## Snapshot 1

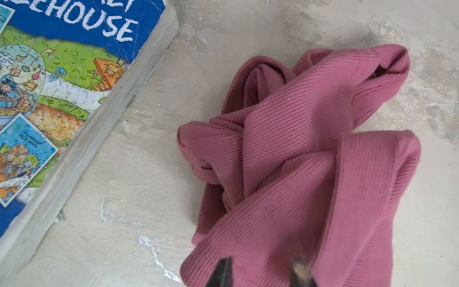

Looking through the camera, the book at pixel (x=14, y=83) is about 182 mm away.
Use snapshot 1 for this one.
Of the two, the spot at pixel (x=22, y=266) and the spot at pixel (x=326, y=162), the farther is the spot at pixel (x=22, y=266).
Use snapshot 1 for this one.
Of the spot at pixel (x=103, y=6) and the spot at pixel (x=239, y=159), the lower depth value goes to the spot at pixel (x=239, y=159).
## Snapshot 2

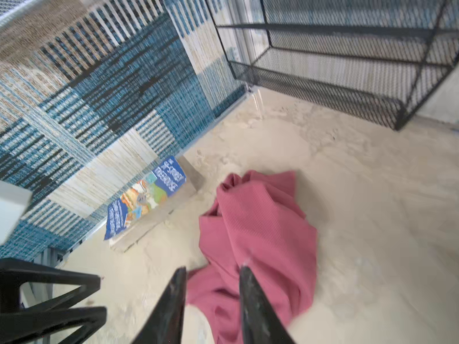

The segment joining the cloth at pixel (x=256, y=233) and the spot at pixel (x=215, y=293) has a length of 111 mm.
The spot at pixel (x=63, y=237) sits 488 mm from the camera.
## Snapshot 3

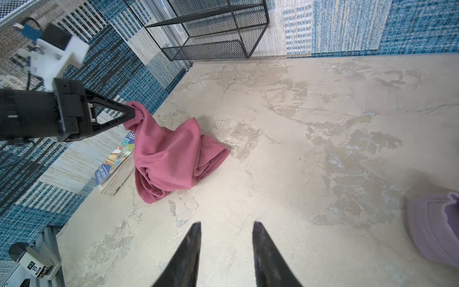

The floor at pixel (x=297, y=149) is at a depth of 295 mm.
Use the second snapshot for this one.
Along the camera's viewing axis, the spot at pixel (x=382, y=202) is 290 mm out.
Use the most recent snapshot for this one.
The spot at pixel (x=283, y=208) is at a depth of 254 mm.
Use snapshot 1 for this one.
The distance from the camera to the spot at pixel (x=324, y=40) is 234 mm.
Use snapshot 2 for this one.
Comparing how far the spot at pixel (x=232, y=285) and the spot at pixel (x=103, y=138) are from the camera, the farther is the spot at pixel (x=103, y=138).
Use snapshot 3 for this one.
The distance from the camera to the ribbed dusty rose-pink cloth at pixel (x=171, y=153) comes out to 297 mm.
